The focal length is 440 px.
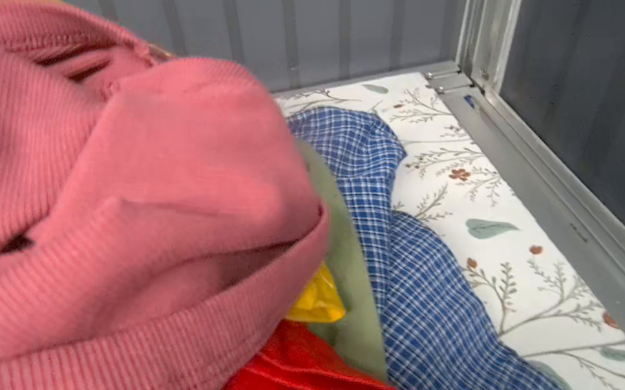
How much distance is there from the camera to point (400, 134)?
388 millimetres

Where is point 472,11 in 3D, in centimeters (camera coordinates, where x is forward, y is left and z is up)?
(47.3, -16.1, 17.4)

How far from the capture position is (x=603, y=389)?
224mm

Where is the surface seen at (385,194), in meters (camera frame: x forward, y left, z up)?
(0.244, -0.039, -0.001)

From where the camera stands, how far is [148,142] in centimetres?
11.8

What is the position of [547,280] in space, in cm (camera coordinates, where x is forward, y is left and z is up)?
(27.2, -14.1, -4.9)

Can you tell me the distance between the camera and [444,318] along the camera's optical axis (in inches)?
8.81

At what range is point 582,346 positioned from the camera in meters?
0.24

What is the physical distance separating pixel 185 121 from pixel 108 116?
0.02 meters

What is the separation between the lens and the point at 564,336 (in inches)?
9.66

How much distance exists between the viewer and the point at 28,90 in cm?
12.6

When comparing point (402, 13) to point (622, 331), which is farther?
point (402, 13)

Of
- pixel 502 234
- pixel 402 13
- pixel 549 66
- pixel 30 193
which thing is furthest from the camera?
pixel 402 13

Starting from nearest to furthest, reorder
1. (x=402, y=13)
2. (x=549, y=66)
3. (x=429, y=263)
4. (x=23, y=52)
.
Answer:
(x=23, y=52) → (x=429, y=263) → (x=549, y=66) → (x=402, y=13)

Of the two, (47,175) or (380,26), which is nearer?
(47,175)

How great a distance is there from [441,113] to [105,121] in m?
0.34

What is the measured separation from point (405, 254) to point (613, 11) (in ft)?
0.80

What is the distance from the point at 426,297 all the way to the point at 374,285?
1.26 inches

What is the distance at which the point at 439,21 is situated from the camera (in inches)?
19.04

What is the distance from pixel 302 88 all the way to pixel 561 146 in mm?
259

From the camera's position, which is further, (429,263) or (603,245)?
(603,245)

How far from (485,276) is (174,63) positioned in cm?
21.6

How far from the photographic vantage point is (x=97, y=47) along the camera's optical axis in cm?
17.0
